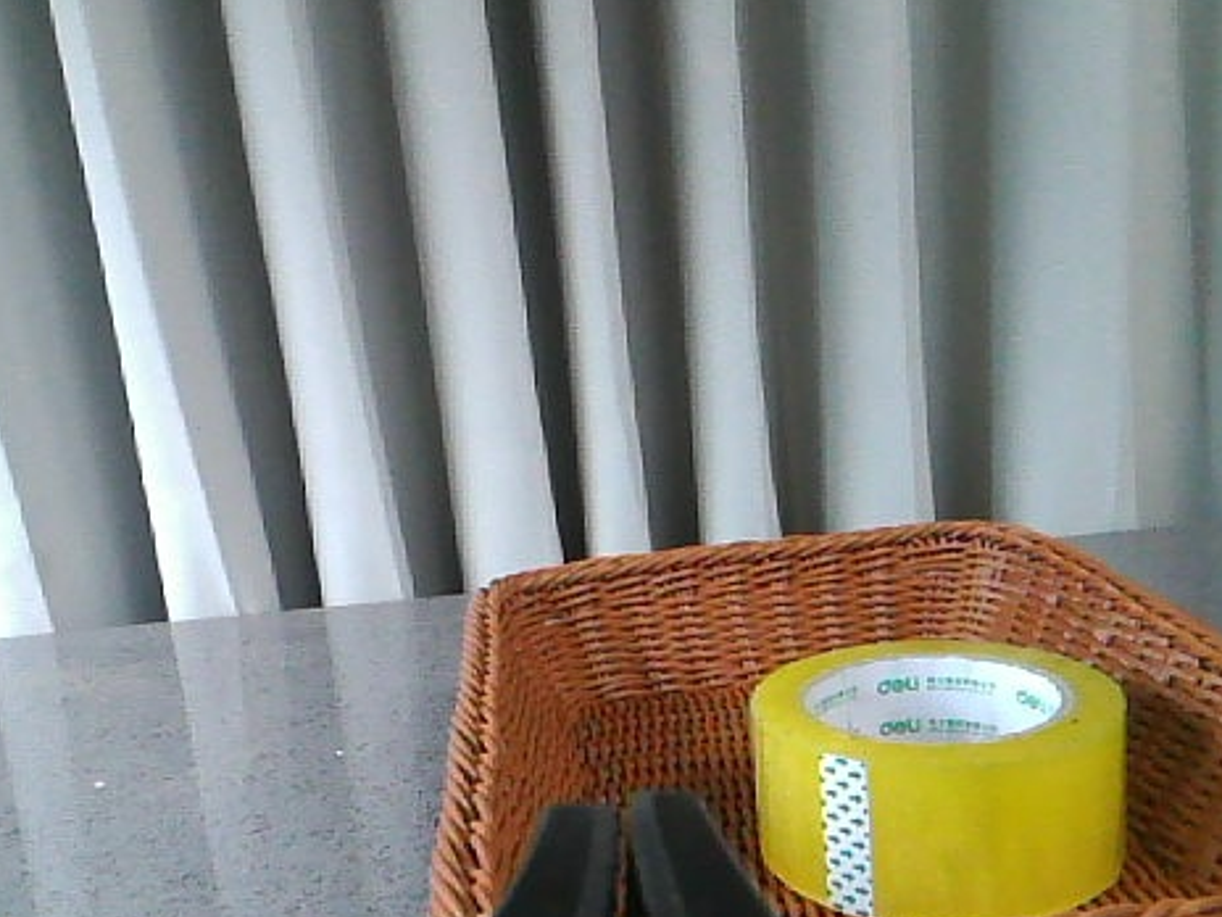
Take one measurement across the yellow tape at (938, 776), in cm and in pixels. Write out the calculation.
Real span: about 10.2 cm
Opposite edges: (759, 783), (1123, 783)
Span in the image = 1123 - 759 = 364 px
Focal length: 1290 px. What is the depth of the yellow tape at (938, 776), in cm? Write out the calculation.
Distance = focal length * real span / span in the image = 1290 * 10.2 / 364 = 36.1 cm
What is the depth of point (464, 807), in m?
0.33
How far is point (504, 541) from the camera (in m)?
0.80
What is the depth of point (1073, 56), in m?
0.71
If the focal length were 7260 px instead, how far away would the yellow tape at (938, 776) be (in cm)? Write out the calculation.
Distance = focal length * real span / span in the image = 7260 * 10.2 / 364 = 203.4 cm
